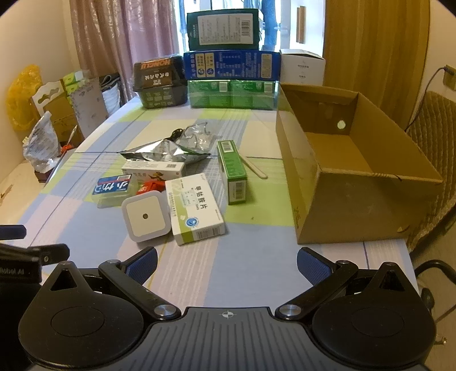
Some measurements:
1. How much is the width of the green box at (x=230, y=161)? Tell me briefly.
The real-world width of the green box at (x=230, y=161) is close to 35 mm.
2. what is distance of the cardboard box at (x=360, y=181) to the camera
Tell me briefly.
From the lens, the cardboard box at (x=360, y=181) is about 196 mm away.
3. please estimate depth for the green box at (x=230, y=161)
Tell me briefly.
The green box at (x=230, y=161) is at a depth of 338 mm.
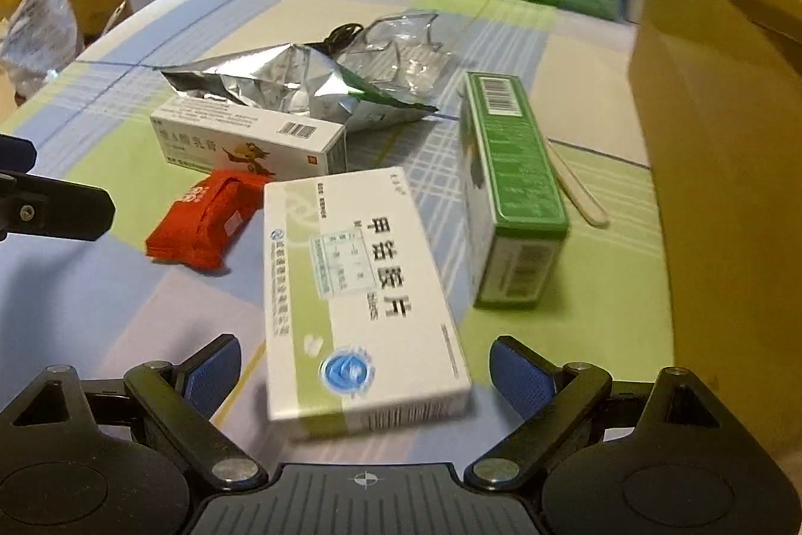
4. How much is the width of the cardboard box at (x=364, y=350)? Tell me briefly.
The real-world width of the cardboard box at (x=364, y=350) is close to 69 mm.
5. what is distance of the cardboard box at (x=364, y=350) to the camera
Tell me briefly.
From the lens, the cardboard box at (x=364, y=350) is about 156 mm away.
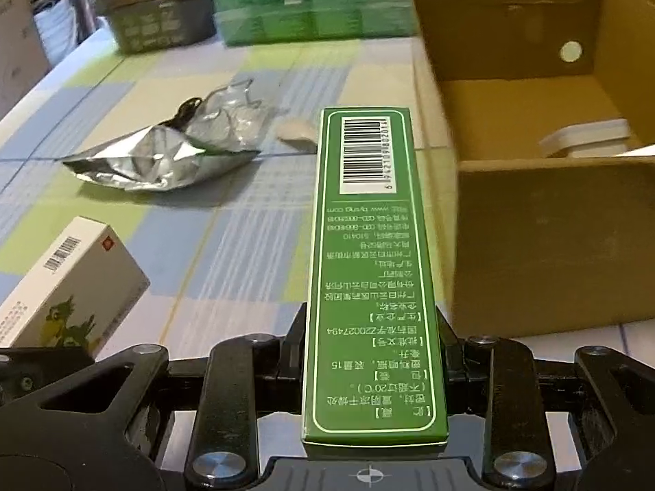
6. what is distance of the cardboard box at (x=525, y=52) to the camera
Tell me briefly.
From the lens, the cardboard box at (x=525, y=52) is about 520 mm away.
